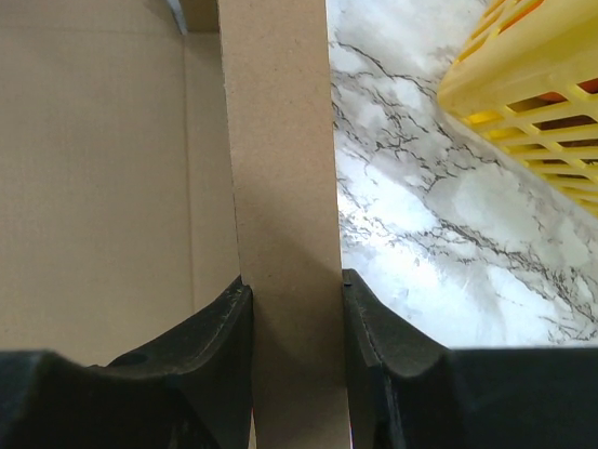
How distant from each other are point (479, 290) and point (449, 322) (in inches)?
1.12

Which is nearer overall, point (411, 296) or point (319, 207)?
point (319, 207)

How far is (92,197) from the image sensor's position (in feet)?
0.766

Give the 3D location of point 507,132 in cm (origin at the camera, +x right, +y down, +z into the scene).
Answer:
(10.9, -4.8, 21.6)

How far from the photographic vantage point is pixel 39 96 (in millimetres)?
226

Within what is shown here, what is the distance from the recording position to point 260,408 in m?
0.126

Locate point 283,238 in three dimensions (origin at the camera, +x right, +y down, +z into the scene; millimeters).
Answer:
(-4, 4, 121)

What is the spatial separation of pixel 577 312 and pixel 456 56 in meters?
0.188

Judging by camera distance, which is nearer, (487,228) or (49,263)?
(49,263)

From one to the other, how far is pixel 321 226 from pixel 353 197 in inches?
5.25

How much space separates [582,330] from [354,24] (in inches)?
9.82

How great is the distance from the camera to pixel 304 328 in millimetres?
125

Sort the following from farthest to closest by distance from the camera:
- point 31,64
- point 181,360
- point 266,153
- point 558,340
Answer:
point 558,340 → point 31,64 → point 266,153 → point 181,360

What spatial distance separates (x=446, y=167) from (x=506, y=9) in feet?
0.312

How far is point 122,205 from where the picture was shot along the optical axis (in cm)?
23.6

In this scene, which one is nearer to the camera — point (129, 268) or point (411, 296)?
point (129, 268)

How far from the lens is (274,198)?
0.388 ft

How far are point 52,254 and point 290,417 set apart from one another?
17.1cm

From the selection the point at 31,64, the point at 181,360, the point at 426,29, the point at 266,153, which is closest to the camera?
the point at 181,360

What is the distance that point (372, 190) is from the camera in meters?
0.252

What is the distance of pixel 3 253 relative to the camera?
22.9 cm

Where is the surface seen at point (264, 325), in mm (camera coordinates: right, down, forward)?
(-10, 29, 123)

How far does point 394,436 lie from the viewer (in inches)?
2.09
